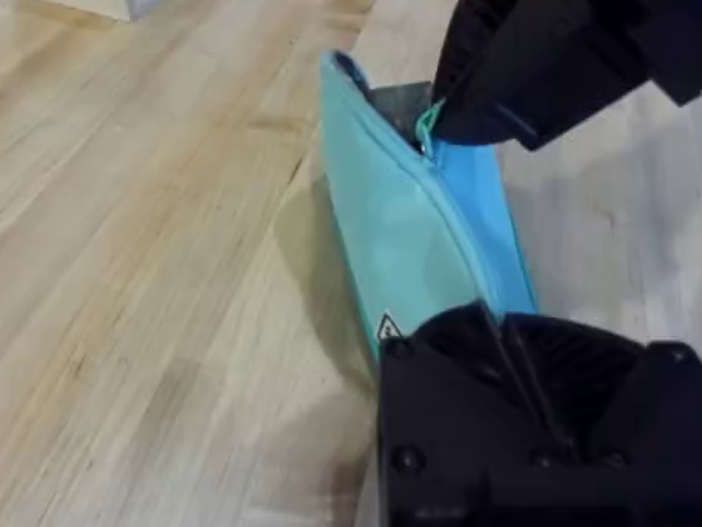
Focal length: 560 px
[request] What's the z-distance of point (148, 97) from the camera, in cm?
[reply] about 40.8cm
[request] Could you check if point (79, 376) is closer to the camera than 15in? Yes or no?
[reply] yes
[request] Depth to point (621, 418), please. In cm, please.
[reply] about 11.1cm
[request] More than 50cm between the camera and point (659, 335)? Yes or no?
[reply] no
